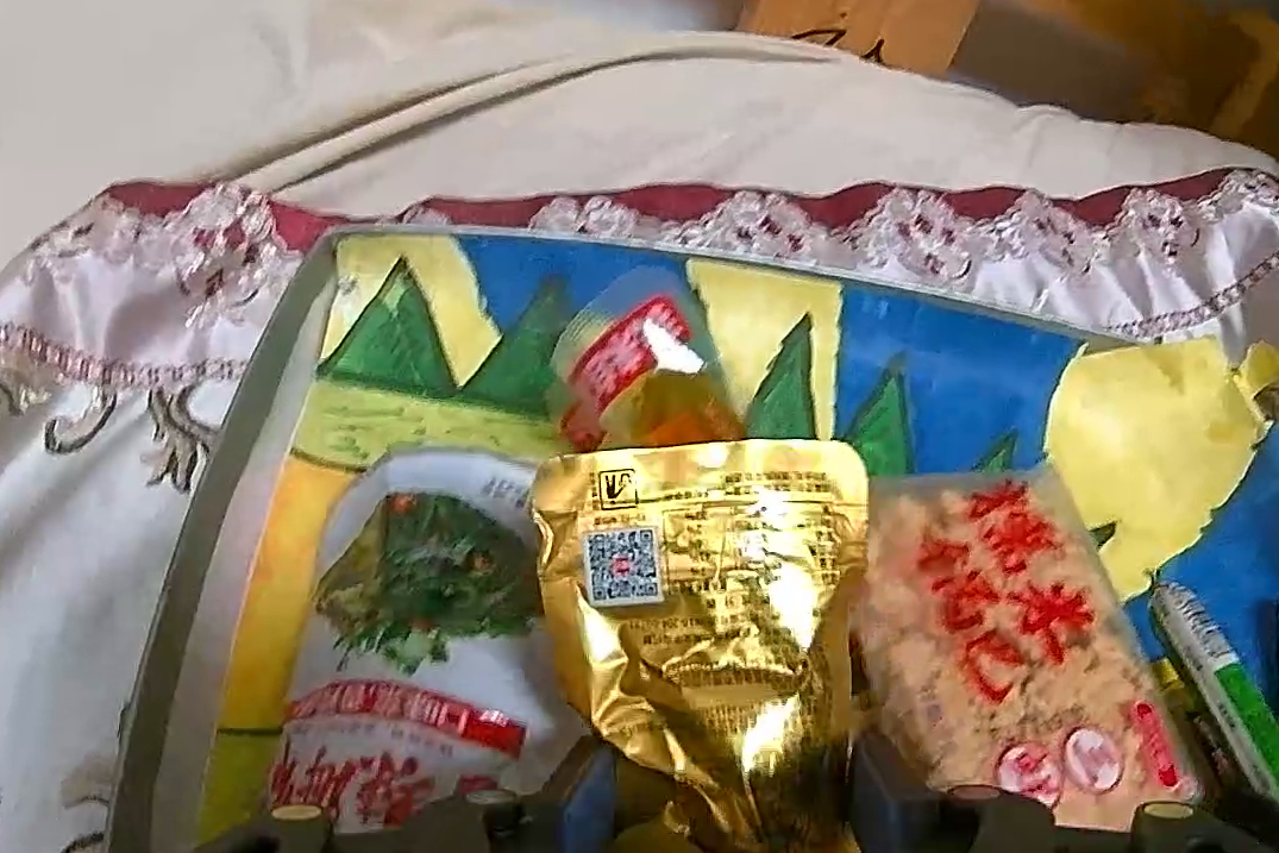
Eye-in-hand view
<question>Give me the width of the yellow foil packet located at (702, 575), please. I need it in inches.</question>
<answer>1.9 inches</answer>
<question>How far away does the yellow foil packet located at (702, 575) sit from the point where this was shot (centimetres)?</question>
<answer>14.9 centimetres</answer>
